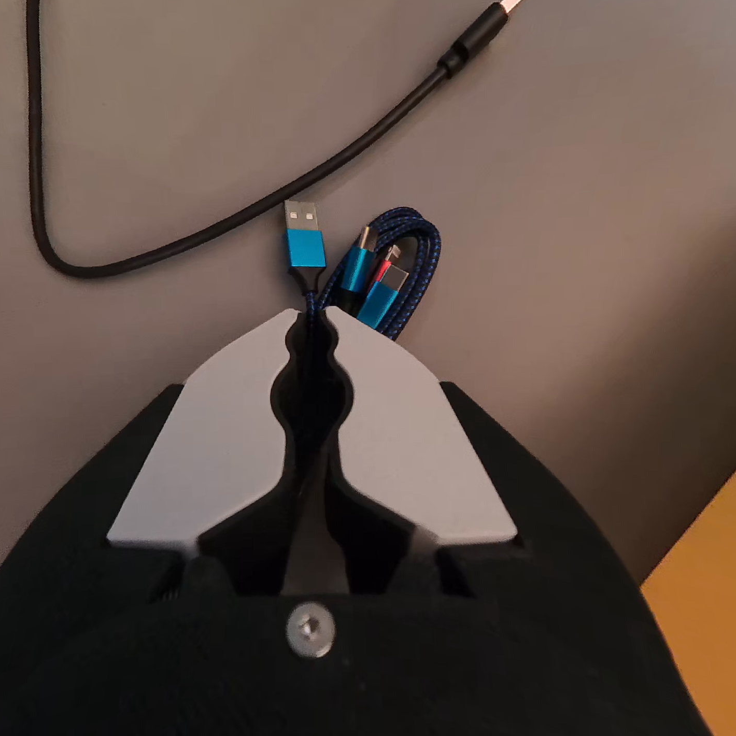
Quick one: depth of pixel (572, 567)? Maybe 67 millimetres.
Quick one: depth of pixel (122, 269)? Maybe 149 millimetres.
Quick one: depth of pixel (708, 477)? Maybe 151 millimetres.
Quick one: depth of pixel (439, 11)? Maybe 151 millimetres.
Quick one: depth of pixel (28, 93)? Maybe 147 millimetres.
Quick one: depth of pixel (458, 453)? Maybe 83 millimetres.
Pixel (317, 200) is how far from the camera? Approximately 152 millimetres.
